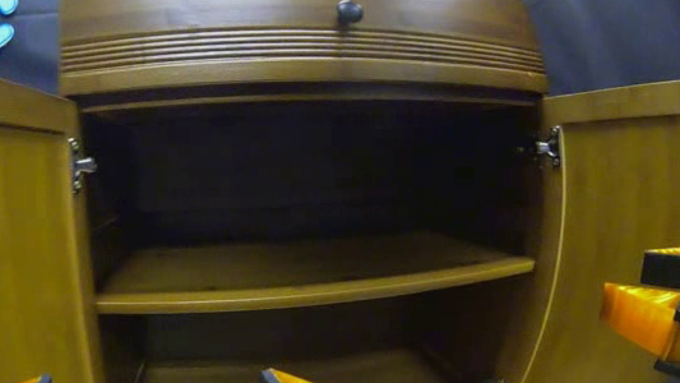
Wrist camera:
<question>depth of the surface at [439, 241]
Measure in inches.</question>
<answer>Looks like 24.6 in.</answer>
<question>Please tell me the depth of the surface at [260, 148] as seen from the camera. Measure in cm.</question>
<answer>I'd estimate 66.8 cm.</answer>
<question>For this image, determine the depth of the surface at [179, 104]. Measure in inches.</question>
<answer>It's 13.2 in away.</answer>
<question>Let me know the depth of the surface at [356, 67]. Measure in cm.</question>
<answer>It's roughly 38.0 cm from the lens.</answer>
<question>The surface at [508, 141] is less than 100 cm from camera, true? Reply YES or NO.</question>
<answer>YES</answer>
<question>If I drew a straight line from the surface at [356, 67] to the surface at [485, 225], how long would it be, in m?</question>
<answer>That's roughly 0.348 m.</answer>
